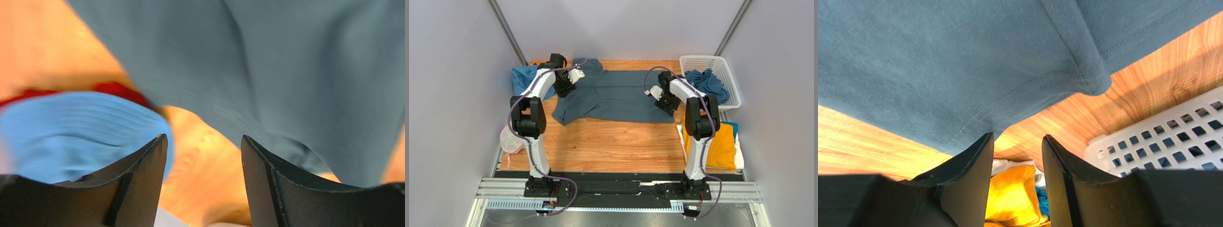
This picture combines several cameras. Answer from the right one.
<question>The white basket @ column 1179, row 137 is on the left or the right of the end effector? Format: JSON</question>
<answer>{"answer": "right"}</answer>
